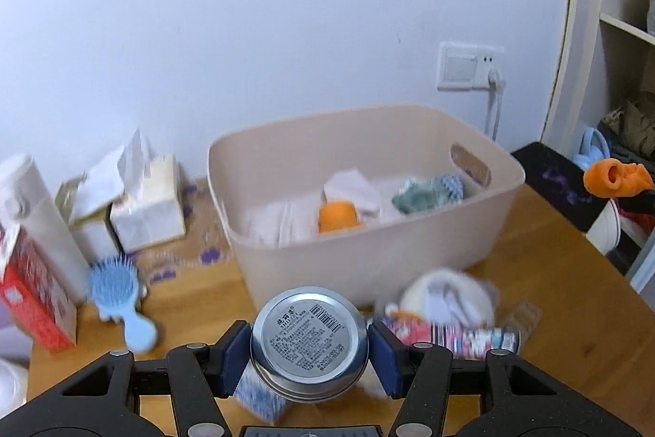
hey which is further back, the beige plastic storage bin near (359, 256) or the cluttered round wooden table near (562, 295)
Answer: The cluttered round wooden table.
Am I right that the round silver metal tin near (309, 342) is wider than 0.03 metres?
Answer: Yep.
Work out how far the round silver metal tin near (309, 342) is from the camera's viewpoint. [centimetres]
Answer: 12.5 centimetres.
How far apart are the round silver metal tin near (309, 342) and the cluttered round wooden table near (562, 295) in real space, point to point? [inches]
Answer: 14.1 inches.
